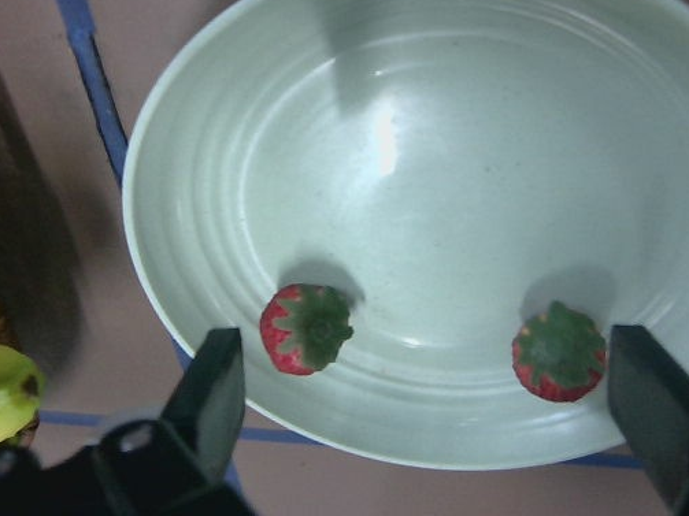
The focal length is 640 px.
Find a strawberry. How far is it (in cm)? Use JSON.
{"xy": [303, 323], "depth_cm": 21.3}
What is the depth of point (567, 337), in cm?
21.0
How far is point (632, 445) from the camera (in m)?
0.13
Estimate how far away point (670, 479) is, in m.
0.11
